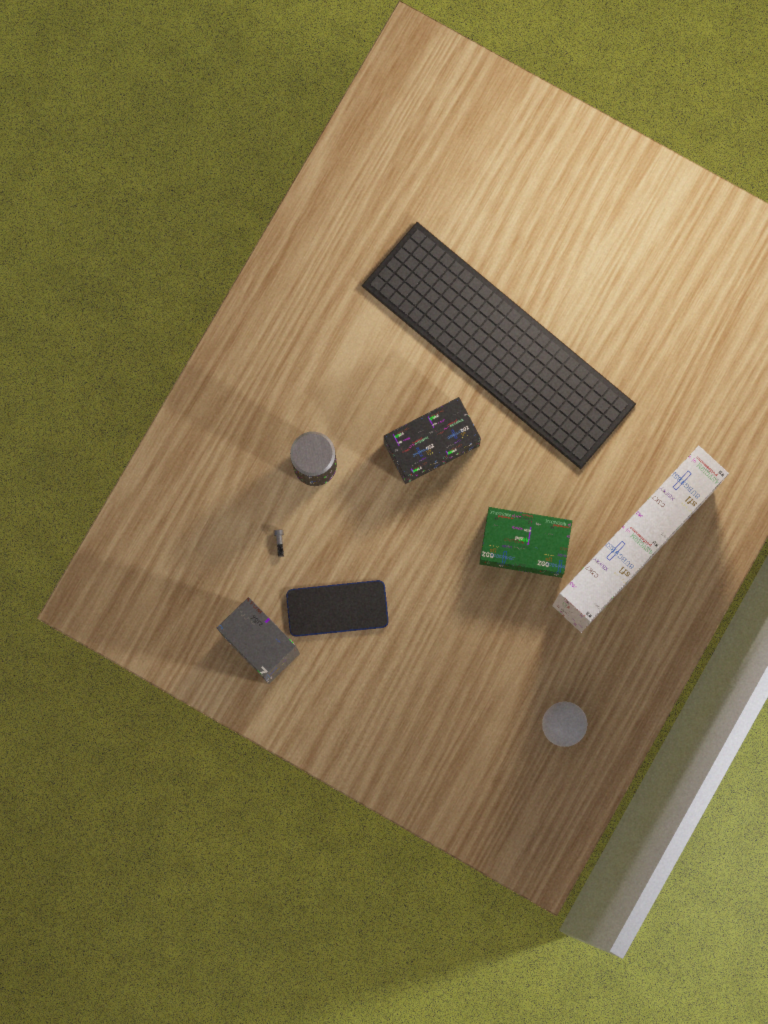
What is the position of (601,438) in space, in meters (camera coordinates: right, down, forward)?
(0.327, -0.111, 4.248)

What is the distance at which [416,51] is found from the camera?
4.338 meters

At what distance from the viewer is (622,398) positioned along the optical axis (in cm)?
425.5

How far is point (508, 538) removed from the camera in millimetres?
4180

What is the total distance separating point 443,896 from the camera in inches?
197.31

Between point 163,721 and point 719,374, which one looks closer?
point 719,374

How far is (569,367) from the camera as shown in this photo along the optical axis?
425.9 cm

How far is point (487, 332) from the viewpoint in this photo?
167.95 inches

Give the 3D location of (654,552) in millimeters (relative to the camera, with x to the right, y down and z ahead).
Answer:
(387, 58, 4042)

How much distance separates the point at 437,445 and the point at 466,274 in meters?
0.282

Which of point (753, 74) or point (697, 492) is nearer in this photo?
point (697, 492)

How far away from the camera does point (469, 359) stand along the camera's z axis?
4.264 metres

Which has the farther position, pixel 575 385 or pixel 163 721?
pixel 163 721

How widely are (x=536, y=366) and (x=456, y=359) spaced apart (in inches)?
4.77

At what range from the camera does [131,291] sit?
515.1 cm

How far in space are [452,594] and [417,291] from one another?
0.463 metres

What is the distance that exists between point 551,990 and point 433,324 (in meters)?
1.357
